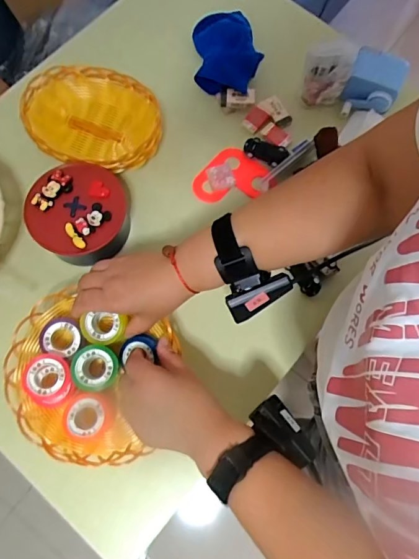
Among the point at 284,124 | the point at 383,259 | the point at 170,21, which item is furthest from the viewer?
the point at 170,21

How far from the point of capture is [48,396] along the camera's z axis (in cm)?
45.2

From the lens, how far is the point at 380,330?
23.3 centimetres

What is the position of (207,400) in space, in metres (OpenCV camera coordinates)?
(-0.002, 0.122, 0.408)

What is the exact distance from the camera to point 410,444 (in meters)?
0.197

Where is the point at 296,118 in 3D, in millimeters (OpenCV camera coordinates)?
(131, -243, 613)

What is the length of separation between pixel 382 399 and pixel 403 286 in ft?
0.205

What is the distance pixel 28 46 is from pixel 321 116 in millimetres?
810

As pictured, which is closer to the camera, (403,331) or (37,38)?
(403,331)

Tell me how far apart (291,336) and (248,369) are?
0.239ft

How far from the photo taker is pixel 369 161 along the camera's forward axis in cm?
32.2

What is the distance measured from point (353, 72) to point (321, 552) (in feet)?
1.928

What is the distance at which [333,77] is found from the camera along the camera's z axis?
0.588 m

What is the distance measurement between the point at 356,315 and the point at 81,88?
50.8 centimetres

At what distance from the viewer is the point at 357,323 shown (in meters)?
0.280

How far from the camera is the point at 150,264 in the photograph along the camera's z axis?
40.7 centimetres

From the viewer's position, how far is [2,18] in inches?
39.94

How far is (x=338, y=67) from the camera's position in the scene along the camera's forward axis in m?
0.576

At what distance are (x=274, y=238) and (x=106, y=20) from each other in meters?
0.595

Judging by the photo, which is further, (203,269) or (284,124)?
(284,124)

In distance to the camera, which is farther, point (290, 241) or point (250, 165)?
point (250, 165)

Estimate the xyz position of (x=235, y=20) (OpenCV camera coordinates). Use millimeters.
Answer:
(39, -395, 619)

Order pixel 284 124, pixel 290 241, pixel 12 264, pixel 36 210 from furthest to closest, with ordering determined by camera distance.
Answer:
pixel 284 124, pixel 12 264, pixel 36 210, pixel 290 241
